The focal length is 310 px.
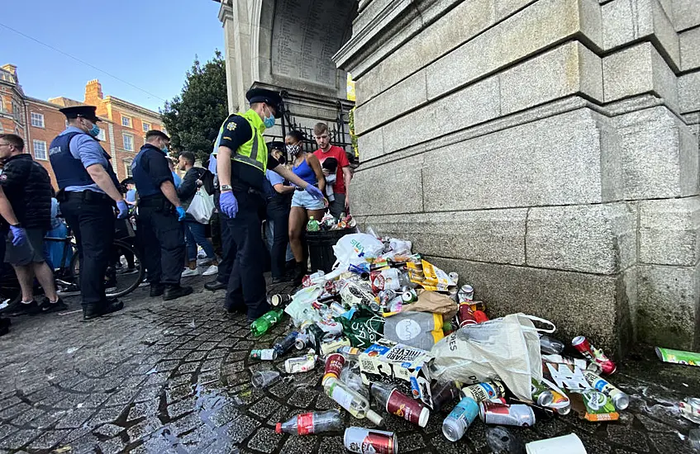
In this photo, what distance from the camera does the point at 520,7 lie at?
2395 mm

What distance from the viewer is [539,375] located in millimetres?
1708

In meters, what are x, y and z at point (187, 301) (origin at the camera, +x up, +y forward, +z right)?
(-1.00, 4.18, -2.18)

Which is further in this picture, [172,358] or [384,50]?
[384,50]

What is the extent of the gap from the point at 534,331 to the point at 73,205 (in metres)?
4.93

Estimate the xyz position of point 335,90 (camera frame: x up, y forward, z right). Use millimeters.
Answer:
(4030, 9188, -438)

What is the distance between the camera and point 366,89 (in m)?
4.16

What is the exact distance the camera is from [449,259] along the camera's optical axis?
293 centimetres

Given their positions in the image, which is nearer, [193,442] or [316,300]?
[193,442]

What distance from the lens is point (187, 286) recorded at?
5.18m

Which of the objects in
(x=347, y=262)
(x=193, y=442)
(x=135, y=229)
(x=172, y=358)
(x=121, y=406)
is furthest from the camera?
(x=135, y=229)

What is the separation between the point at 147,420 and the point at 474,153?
297cm

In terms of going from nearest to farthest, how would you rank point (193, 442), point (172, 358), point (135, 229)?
point (193, 442) → point (172, 358) → point (135, 229)

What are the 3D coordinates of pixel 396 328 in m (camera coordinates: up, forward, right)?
(-0.74, 2.28, 0.34)

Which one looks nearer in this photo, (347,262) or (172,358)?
(172,358)

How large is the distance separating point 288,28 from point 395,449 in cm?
963

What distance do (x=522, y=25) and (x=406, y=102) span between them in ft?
4.32

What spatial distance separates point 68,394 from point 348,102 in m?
8.89

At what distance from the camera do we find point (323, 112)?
894cm

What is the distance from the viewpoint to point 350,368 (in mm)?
2094

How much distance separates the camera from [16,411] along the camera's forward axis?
196cm

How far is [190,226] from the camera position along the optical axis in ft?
20.1

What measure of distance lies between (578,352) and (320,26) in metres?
9.27
